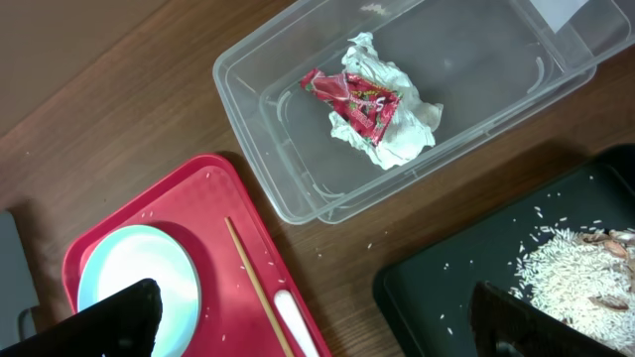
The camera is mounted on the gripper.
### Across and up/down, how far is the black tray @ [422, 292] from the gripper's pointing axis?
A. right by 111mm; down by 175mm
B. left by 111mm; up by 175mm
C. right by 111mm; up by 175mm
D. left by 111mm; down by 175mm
A

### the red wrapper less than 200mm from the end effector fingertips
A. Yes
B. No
B

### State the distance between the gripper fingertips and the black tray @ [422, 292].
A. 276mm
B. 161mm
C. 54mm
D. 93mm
A

